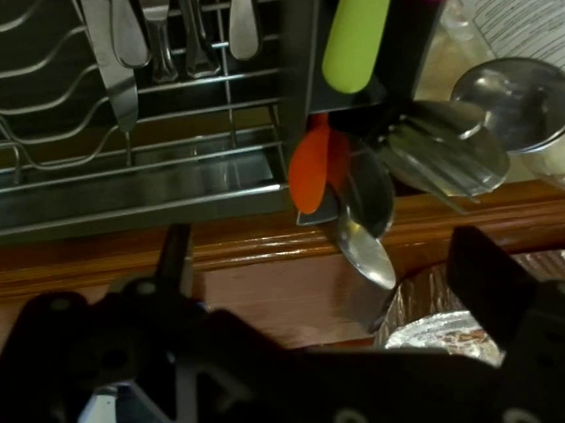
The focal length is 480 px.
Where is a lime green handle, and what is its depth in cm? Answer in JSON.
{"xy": [350, 54], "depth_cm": 19.9}
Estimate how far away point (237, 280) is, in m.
0.397
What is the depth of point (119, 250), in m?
0.366
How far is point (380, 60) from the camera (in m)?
0.253
